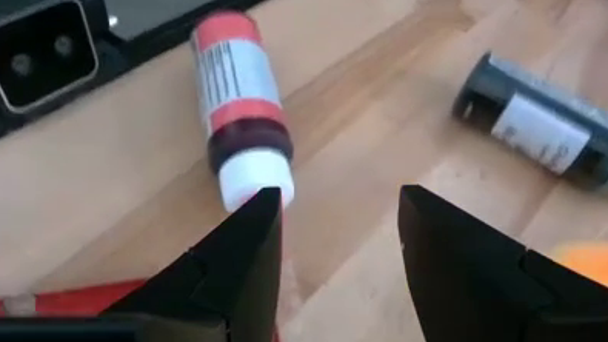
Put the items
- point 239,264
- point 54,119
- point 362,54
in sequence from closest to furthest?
point 239,264 → point 54,119 → point 362,54

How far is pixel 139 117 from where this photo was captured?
0.228 metres

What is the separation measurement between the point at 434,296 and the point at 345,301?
0.107 metres

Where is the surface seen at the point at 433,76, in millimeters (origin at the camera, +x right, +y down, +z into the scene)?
(71, -52, 272)

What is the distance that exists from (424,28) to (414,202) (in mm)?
227

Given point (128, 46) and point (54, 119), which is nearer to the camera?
point (54, 119)

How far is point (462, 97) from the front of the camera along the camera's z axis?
0.237 meters

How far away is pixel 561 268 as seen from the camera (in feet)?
0.228

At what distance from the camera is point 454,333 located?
80 mm

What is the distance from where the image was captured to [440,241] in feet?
0.268

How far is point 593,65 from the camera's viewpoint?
11.65 inches

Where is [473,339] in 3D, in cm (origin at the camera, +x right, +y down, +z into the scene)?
(2.4, 2.4, 7.3)

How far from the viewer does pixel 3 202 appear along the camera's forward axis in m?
0.195

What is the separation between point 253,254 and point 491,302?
1.33 inches

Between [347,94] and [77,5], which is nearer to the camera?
[77,5]

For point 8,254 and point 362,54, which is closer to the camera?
point 8,254

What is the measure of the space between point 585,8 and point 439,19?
11.6 centimetres

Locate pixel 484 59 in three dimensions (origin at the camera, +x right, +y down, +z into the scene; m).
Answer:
(0.086, -0.053, 0.234)

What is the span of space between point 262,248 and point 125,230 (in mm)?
130

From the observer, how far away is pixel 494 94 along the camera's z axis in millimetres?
228

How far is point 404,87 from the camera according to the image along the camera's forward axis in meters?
0.263

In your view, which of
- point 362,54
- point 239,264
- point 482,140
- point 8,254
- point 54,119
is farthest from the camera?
point 362,54

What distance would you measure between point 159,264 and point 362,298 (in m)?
0.077
